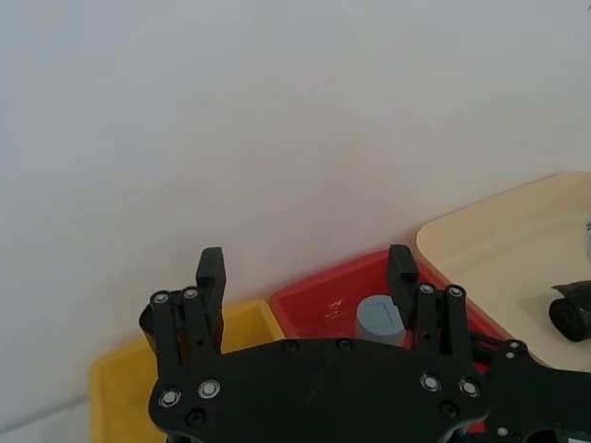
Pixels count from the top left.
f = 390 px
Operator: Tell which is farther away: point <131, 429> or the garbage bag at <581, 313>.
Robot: garbage bag at <581, 313>
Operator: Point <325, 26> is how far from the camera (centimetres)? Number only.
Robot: 31.8
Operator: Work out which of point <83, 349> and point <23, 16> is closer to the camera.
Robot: point <23, 16>
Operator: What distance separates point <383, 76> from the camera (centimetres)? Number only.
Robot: 36.6
